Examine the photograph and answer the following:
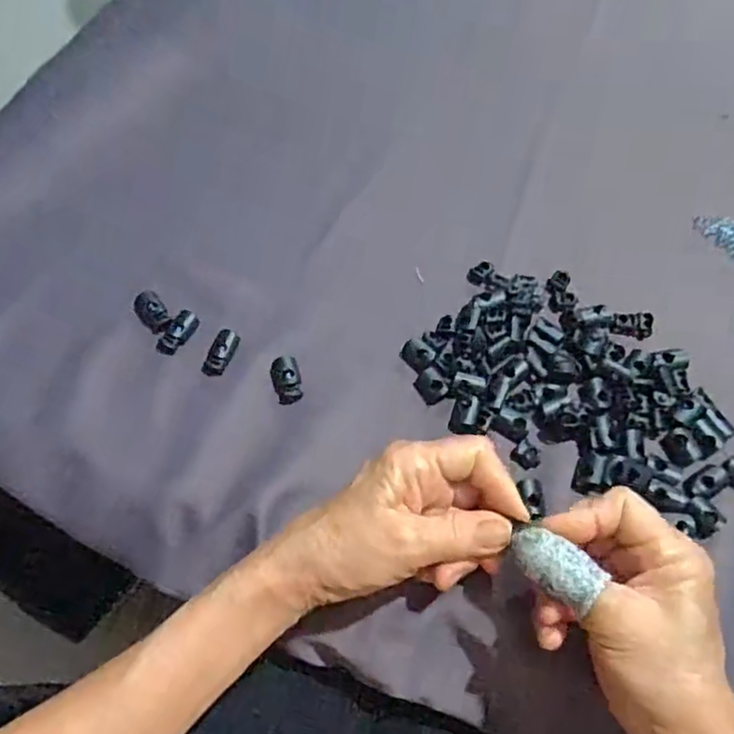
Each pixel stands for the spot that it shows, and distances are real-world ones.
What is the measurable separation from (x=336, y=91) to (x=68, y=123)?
0.21 meters

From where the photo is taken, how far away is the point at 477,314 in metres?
0.41

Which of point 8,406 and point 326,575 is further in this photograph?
point 8,406

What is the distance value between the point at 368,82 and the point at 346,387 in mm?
295

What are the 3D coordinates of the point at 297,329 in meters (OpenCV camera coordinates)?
(-0.045, -0.024, 0.417)

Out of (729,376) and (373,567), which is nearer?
(373,567)

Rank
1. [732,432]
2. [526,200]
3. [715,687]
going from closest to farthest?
[715,687]
[732,432]
[526,200]

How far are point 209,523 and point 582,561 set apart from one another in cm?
19.5

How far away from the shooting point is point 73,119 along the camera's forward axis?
48.7 centimetres

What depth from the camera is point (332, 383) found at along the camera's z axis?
0.40 metres

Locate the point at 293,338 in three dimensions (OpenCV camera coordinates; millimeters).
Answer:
(-47, -18, 412)

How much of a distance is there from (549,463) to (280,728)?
0.22 metres

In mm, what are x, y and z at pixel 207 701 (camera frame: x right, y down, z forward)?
(-71, 148, 289)

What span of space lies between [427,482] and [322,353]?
5.18 inches

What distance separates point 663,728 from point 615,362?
0.659ft

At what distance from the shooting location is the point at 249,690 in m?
0.39

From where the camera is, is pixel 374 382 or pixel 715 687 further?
pixel 374 382

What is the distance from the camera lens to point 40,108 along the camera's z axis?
19.28 inches

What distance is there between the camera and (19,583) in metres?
0.66

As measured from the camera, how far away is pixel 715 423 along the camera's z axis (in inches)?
14.88

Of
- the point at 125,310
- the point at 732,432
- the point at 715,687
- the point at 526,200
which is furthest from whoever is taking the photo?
the point at 526,200

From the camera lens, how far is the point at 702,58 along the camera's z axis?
0.55m

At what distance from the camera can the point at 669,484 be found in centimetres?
36.1
